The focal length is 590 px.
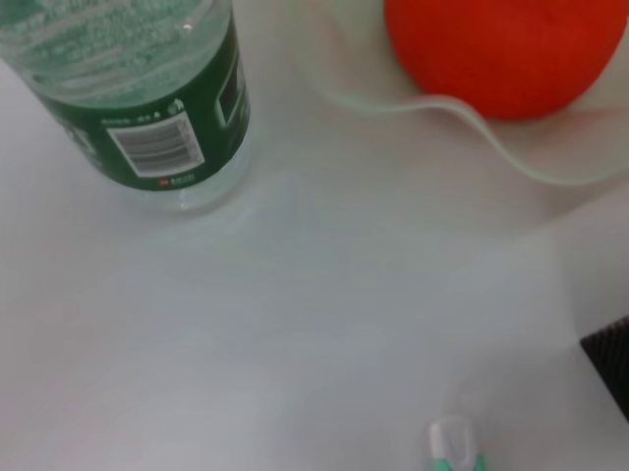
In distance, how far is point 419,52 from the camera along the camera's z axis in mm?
221

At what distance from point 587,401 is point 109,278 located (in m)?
0.17

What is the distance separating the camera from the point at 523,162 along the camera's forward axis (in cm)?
23.1

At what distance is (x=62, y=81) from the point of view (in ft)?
0.46

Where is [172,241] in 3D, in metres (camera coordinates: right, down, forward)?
(-0.055, 0.002, 0.219)

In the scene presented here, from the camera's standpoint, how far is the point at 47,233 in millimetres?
219

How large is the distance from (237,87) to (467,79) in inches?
3.44

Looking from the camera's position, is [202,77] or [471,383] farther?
[471,383]

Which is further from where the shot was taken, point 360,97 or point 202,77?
point 360,97

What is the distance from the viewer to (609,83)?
243 mm

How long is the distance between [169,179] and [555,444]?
0.15m

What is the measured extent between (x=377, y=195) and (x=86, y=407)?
0.414ft

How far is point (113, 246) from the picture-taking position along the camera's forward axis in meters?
0.22

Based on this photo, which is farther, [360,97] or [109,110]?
[360,97]

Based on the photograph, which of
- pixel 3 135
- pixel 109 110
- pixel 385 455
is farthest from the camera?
pixel 3 135

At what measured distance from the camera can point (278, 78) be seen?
24.2 centimetres

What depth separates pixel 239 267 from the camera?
8.53 inches

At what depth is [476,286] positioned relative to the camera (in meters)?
0.22

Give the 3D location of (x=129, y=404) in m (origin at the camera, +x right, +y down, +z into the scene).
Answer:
(-0.064, 0.056, 0.201)

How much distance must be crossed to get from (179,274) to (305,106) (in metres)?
0.08

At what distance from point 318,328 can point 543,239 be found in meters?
0.09

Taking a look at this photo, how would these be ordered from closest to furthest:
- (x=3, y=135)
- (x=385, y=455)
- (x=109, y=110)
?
(x=109, y=110) < (x=385, y=455) < (x=3, y=135)

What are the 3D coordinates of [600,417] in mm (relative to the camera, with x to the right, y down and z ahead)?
(94, 61, 203)
